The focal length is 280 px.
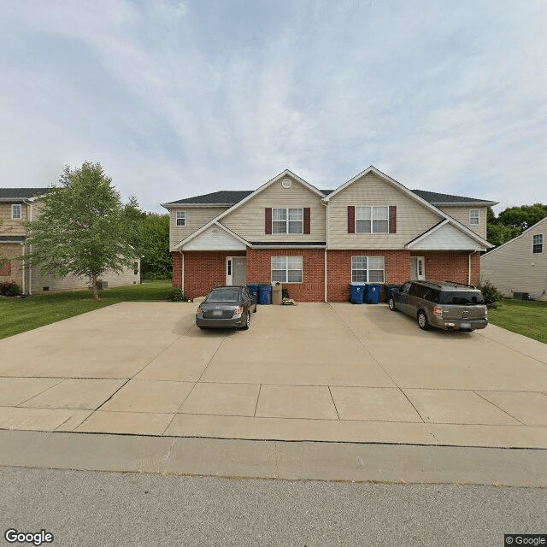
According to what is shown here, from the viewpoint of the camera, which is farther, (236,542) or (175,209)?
(175,209)

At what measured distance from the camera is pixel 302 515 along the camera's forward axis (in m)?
2.71

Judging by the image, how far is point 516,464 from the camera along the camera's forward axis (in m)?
3.49

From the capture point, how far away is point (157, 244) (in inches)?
1681

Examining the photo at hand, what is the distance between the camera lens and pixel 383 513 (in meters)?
2.75

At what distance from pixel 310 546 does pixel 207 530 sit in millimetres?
929

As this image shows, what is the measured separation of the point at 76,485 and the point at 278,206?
1672cm

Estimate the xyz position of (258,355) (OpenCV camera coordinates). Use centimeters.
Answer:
(-41, 223, 764)

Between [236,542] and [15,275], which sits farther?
[15,275]

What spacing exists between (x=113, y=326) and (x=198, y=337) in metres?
3.85

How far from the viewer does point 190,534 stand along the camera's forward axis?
8.20 feet

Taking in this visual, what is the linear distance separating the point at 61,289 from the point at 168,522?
29123mm

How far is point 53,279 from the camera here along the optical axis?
80.1ft

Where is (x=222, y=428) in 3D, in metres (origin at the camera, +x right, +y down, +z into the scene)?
(-0.76, 2.33, 4.20)

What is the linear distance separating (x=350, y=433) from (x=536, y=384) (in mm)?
4794

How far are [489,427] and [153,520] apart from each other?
4.75m

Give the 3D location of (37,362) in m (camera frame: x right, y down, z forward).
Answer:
(-5.84, 2.21, 6.91)

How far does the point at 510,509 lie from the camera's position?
280 cm

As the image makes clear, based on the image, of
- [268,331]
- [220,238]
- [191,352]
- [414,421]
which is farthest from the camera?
[220,238]

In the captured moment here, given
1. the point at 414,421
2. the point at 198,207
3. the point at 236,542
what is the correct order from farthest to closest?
the point at 198,207 > the point at 414,421 > the point at 236,542

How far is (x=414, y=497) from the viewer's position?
2.95 meters

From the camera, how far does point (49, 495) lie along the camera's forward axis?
2912mm
